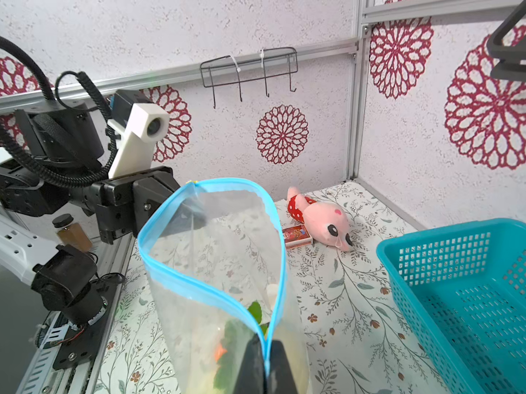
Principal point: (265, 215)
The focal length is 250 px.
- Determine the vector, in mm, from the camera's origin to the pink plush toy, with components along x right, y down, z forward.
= [126, 5, 545]
